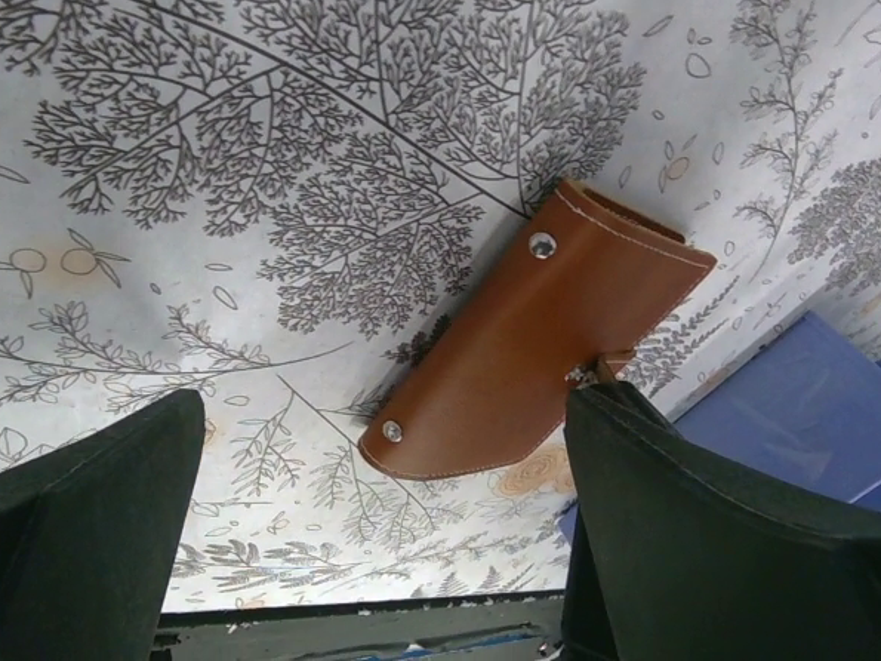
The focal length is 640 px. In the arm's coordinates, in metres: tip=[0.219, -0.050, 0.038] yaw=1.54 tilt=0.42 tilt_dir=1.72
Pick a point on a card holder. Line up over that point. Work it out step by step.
Card holder: pixel (594, 271)
Going straight down, the gripper lands at: (342, 310)
Offset right in the image ≈ 0.064 m
Offset up in the image ≈ 0.006 m
Image right, in the arm's axes = (cos(yaw), sin(yaw)) = (cos(1.54), sin(1.54)) = (0.031, 1.000)
Image up, in the arm's axes = (-sin(yaw), cos(yaw)) = (-1.000, 0.031)
Move = offset right * image right + offset up * image up = 0.064 * (0.031, 1.000) + 0.006 * (-1.000, 0.031) = (-0.004, 0.064) m
New position = tip + move = (0.219, -0.050) + (-0.004, 0.064) = (0.215, 0.014) m
Length of the move = sqrt((-0.004)^2 + 0.064^2) = 0.064 m
Lined up before moving (within 0.02 m)? 0.064 >= 0.02, so no
